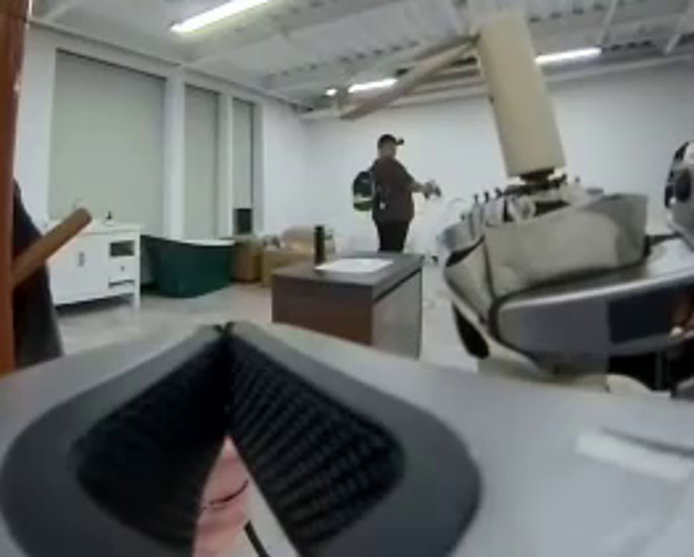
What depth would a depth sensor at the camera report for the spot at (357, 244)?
5.54 m
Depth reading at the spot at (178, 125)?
3.94 m
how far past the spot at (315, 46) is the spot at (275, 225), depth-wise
0.94 m
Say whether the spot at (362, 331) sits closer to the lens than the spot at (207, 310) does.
yes
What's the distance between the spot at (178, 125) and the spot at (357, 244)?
2.83 m
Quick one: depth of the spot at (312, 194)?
5.53 m
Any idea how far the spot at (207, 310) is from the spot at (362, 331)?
2.28 m
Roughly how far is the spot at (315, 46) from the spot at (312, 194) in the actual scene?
2.11 m
